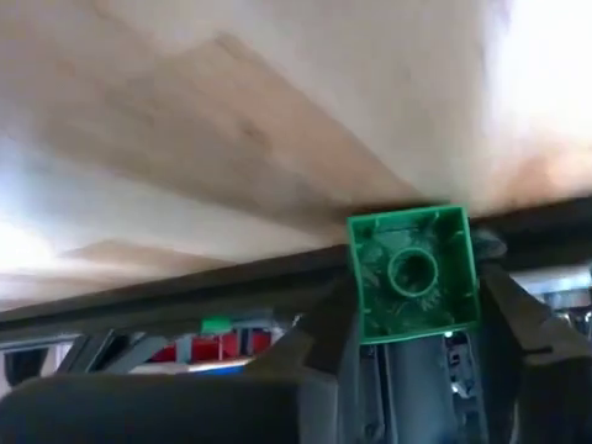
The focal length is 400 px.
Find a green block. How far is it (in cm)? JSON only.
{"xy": [410, 246], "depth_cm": 10.5}
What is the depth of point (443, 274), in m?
0.104
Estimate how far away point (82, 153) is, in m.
0.071
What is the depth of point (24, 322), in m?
0.239
